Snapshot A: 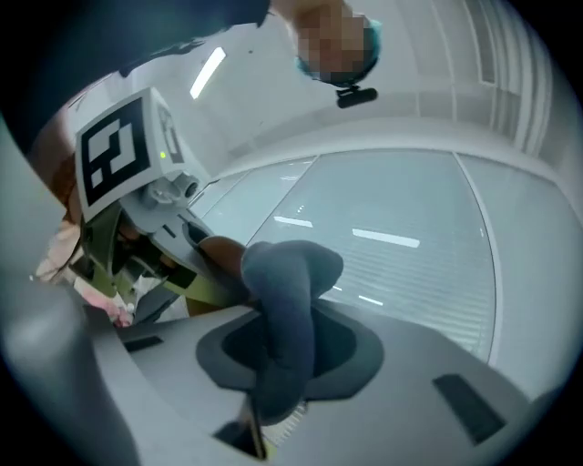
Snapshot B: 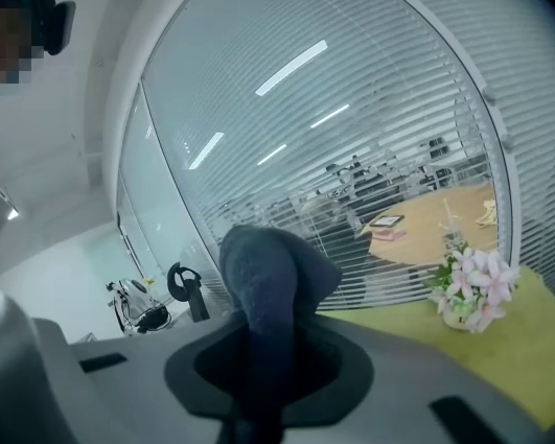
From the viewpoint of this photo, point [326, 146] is 14 inches away.
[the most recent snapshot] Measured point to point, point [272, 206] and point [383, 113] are 15 inches apart.
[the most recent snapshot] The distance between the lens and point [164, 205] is 31 inches.
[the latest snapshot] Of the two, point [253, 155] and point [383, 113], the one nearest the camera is point [383, 113].
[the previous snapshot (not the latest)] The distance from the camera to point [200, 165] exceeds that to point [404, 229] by 85 inches.
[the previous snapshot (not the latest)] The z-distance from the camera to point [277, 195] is 37 inches.
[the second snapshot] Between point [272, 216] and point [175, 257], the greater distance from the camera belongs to point [175, 257].
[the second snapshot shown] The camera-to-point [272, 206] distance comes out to 19 inches.
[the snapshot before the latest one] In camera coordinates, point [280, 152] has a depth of 64 inches.
